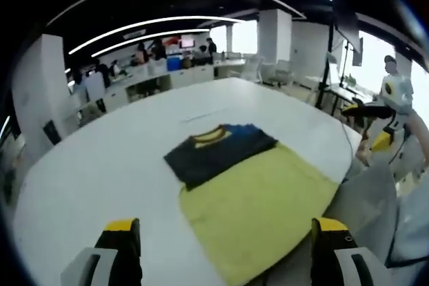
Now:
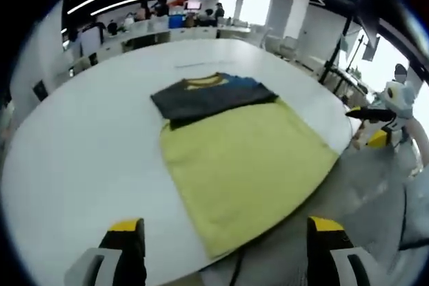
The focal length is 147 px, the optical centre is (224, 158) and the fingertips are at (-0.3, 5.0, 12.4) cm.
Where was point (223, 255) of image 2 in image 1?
[241, 285]
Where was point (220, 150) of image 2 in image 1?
[232, 205]
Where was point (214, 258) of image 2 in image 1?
out of view
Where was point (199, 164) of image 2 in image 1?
[216, 220]
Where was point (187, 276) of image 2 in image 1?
out of view
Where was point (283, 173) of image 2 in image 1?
[287, 216]
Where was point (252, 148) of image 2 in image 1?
[259, 198]
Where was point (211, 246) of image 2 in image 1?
[230, 278]
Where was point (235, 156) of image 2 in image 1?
[245, 208]
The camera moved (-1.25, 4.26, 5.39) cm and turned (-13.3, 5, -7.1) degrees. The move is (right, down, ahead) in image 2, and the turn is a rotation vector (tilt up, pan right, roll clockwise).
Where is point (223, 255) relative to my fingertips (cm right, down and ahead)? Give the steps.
Match in image 1: (241, 285)
Lens distortion: too large to triangulate
Depth by eye ≈ 16.3 cm
Right of the camera ≈ -0.2 cm
Down from the camera ≈ 13.0 cm
Offset = (right, down, depth) − fingertips = (-0.2, 13.0, 16.3) − (-0.3, 5.0, 12.4) = (0.1, 8.0, 3.9) cm
If I closed now, would that point be between the fingertips? no
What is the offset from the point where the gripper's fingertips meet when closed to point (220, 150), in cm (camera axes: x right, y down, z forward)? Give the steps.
Match in image 1: (232, 205)
Lens distortion: too large to triangulate
Depth by eye ≈ 25.9 cm
Right of the camera = (x − centre x) × depth / focal length = (220 − 224) × 25.9 / 147 = -0.7 cm
Down from the camera = (y − centre y) × depth / focal length = (150 − 158) × 25.9 / 147 = -1.4 cm
Offset = (right, down, depth) − fingertips = (-0.7, -1.4, 25.9) − (-0.3, 5.0, 12.4) = (-0.4, -6.4, 13.5) cm
If I closed now, would that point be between the fingertips? no
